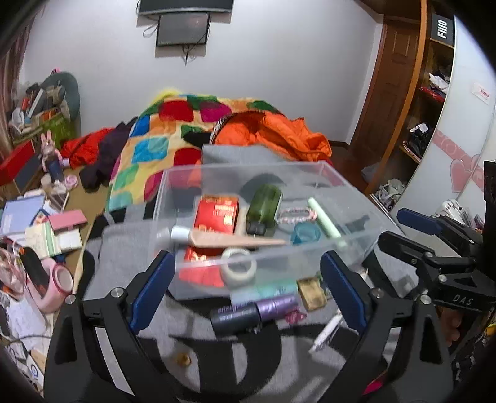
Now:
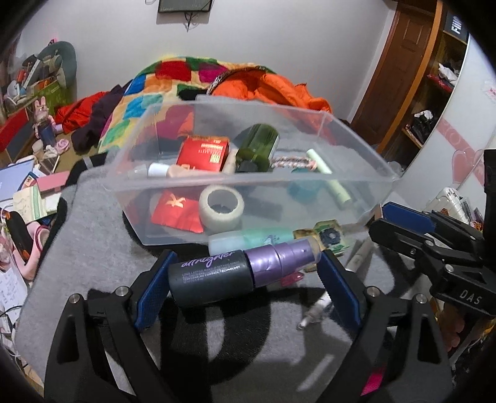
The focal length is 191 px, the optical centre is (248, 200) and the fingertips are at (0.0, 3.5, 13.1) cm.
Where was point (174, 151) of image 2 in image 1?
[189, 209]
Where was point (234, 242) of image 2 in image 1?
[250, 294]
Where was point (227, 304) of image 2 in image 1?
[248, 341]
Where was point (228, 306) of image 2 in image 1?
[248, 343]
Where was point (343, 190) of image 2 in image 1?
[340, 236]
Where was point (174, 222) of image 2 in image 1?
[199, 280]
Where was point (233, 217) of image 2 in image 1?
[248, 275]
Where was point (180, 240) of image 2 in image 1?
[206, 294]
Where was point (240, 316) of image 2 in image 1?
[258, 349]
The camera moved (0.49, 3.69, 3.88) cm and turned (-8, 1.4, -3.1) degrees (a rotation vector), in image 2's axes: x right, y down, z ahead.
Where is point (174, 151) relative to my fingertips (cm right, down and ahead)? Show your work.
In image 1: (189, 209)
Lens distortion: too large to triangulate
Estimated depth ≈ 25.0 cm
Right of the camera ≈ -10.3 cm
Down from the camera ≈ -6.8 cm
Offset = (right, down, depth) − fingertips = (-10.3, -6.8, 25.0) − (0.0, 3.5, 13.1) = (-10.3, -10.3, 11.9) cm
Between the fingers? no
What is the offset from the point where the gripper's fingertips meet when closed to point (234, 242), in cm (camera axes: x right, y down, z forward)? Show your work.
In image 1: (250, 294)
Lens distortion: too large to triangulate
Estimated depth ≈ 14.6 cm
Right of the camera = (x − centre x) × depth / focal length = (234 − 248) × 14.6 / 191 = -1.1 cm
Down from the camera = (y − centre y) × depth / focal length = (242 − 200) × 14.6 / 191 = 3.2 cm
Offset = (right, down, depth) − fingertips = (-1.1, 3.2, 14.6) − (0.0, 3.5, 13.1) = (-1.1, -0.3, 1.5) cm
Between the fingers? no
